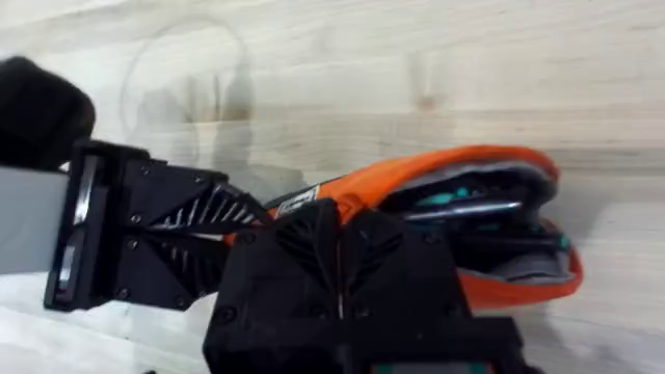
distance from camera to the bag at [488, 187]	8.1 in
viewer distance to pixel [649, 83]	9.3 in
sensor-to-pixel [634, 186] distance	9.3 in
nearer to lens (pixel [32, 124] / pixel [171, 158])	pixel [32, 124]
